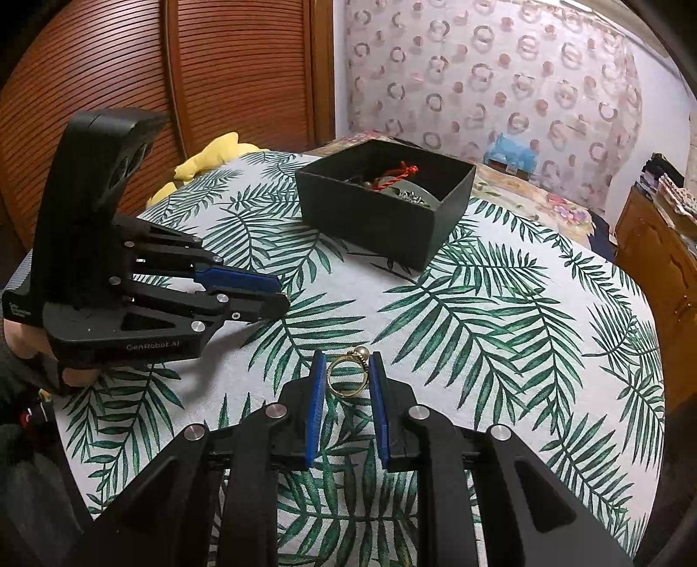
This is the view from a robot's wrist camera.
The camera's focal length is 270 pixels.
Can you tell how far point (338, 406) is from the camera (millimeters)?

136 millimeters

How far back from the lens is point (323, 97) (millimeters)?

1162 millimeters

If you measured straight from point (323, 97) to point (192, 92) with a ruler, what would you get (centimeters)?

76.5 centimeters

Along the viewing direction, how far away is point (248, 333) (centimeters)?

16.9 centimeters

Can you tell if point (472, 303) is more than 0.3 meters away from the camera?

nope

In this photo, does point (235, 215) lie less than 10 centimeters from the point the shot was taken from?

nope

